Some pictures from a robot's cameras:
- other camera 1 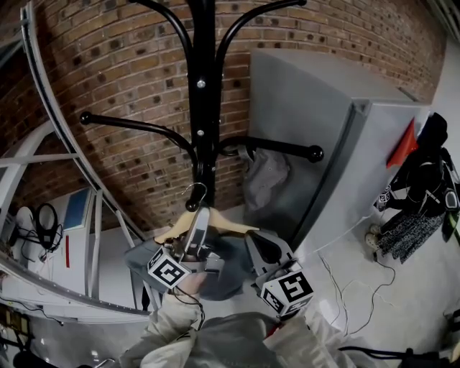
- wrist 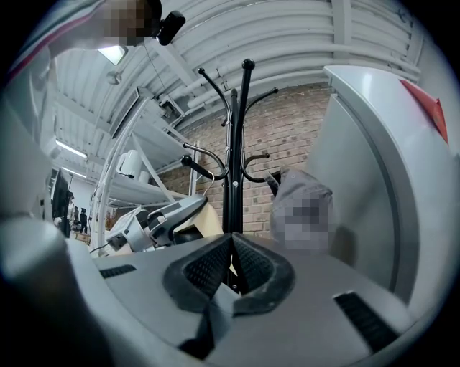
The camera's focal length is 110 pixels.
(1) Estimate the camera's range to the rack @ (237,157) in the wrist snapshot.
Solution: The distance between the lens and the rack @ (237,157) in the wrist snapshot is 27.0 cm.
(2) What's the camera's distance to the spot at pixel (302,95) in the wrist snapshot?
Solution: Measured from the camera, the spot at pixel (302,95) in the wrist snapshot is 81.2 cm away.
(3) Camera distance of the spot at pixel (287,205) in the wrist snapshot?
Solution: The spot at pixel (287,205) in the wrist snapshot has a depth from the camera of 15.6 cm.
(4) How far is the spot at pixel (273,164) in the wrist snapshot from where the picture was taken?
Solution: Seen from the camera, the spot at pixel (273,164) in the wrist snapshot lies at a depth of 76.1 cm.
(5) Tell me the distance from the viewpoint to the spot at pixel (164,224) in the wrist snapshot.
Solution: From the lens, the spot at pixel (164,224) in the wrist snapshot is about 14.3 cm away.
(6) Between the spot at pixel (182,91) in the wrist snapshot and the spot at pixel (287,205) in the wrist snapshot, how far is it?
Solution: The distance of the spot at pixel (287,205) in the wrist snapshot from the spot at pixel (182,91) in the wrist snapshot is about 145.7 cm.
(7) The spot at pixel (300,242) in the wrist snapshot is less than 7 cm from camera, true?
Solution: no
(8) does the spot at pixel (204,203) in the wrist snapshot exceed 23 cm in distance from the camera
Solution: no
